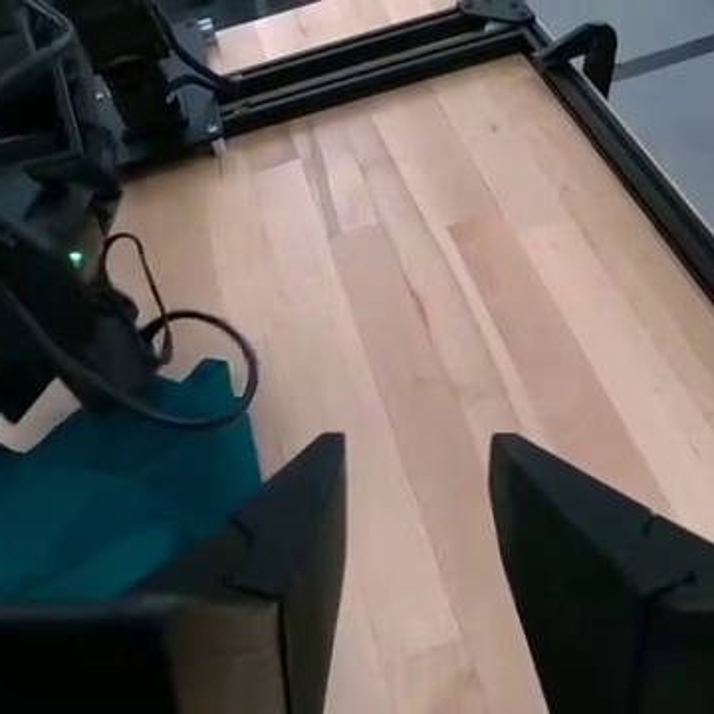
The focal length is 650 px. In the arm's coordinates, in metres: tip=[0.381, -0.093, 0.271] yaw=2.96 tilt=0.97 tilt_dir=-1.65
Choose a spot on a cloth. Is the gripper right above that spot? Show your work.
Cloth: at (48, 524)
Going straight down, the gripper lands at: (462, 690)
Gap right in the picture ~ -0.258 m
Gap up in the picture ~ 0.098 m
Picture right, in the arm's axes = (cos(yaw), sin(yaw)) = (cos(2.96), sin(2.96)) = (-0.984, 0.181)
Picture up, in the arm's axes = (-sin(yaw), cos(yaw)) = (-0.181, -0.984)
Move = gap right * picture right + gap up * picture up = -0.258 * (-0.984, 0.181) + 0.098 * (-0.181, -0.984) = (0.236, -0.143) m
New position = tip + move = (0.381, -0.093) + (0.236, -0.143) = (0.617, -0.236) m
Length of the move = sqrt(0.236**2 + (-0.143)**2) = 0.276 m
Lined up (within 0.02 m)? 0.276 >= 0.02, so no
